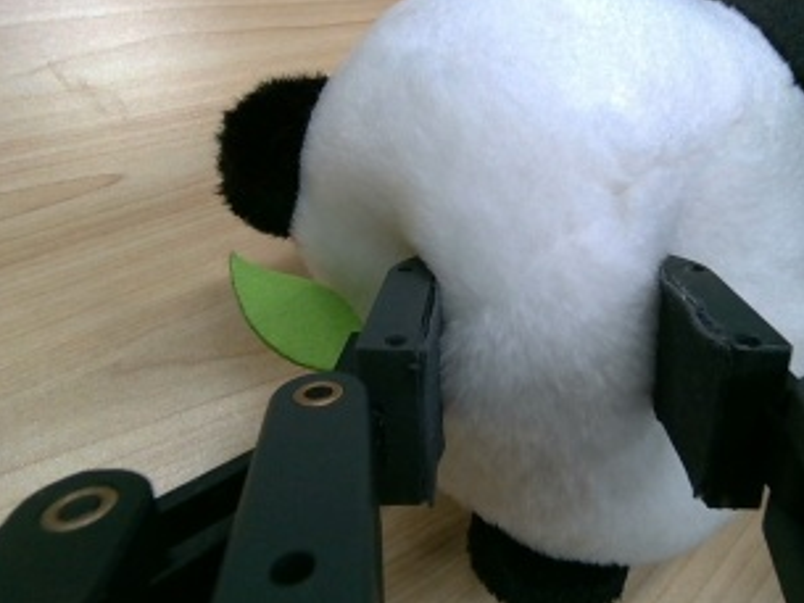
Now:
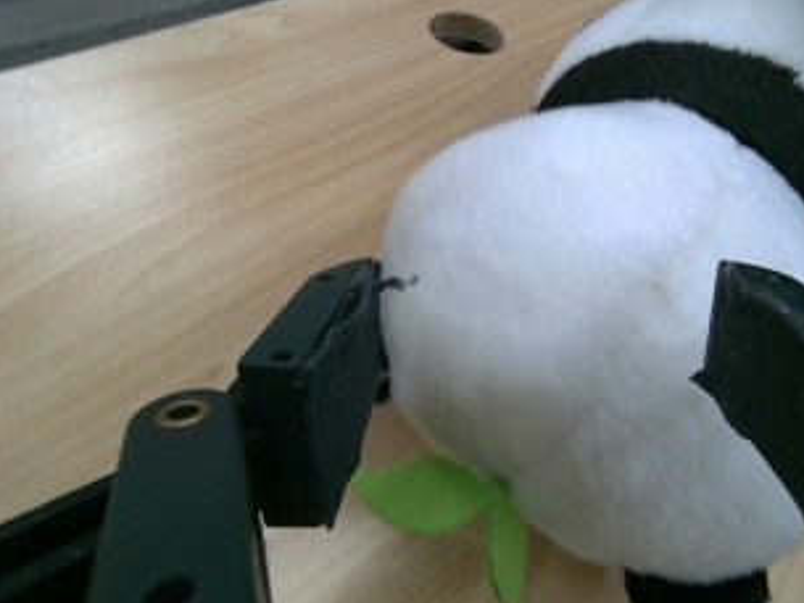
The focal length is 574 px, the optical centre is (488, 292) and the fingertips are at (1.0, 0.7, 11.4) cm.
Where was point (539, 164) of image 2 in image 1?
out of view
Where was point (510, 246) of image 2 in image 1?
[462, 73]
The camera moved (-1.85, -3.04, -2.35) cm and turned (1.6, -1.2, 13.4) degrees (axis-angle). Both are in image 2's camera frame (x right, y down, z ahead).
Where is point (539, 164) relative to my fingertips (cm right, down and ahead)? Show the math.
Same point in image 1: out of view, so can't triangulate
Depth by eye ≈ 14.5 cm
Right of the camera = (x − centre x) × depth ÷ focal length = (539 − 488) × 14.5 ÷ 574 = 1.3 cm
Down from the camera = (y − centre y) × depth ÷ focal length = (164 − 292) × 14.5 ÷ 574 = -3.2 cm
Offset = (right, down, depth) − fingertips = (1.3, -3.2, 14.5) − (1.0, 0.7, 11.4) = (0.3, -3.9, 3.1) cm
Would closing now pinch that exact spot? no
